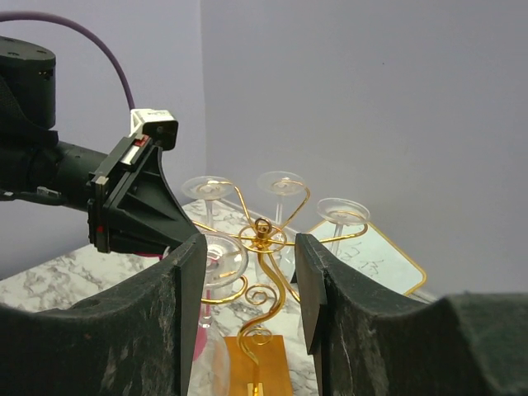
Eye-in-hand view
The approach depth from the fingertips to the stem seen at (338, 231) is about 0.139 m.
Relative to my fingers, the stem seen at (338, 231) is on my right.
